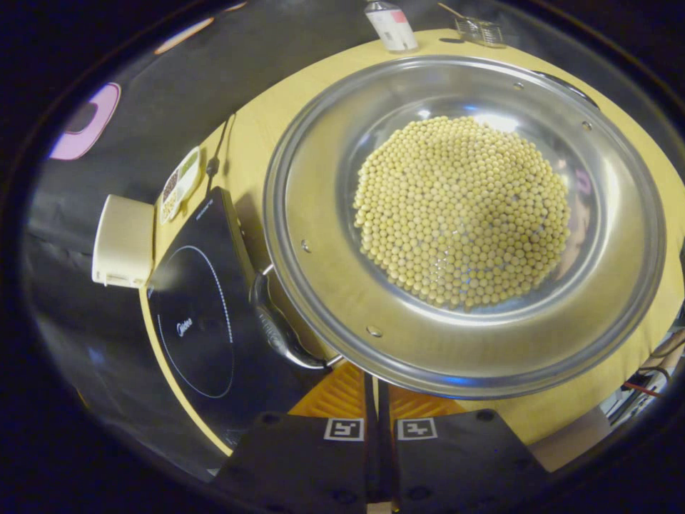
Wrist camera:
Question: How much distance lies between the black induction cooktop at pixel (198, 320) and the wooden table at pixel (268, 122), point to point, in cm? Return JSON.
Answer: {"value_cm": 35.3}

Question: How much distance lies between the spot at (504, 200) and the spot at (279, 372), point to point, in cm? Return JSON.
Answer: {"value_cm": 23.8}

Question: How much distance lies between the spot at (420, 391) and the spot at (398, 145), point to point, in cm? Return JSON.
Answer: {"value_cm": 21.2}

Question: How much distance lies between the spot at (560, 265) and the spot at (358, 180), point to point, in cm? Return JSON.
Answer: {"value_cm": 19.2}

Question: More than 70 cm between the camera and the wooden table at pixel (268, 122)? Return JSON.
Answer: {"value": false}

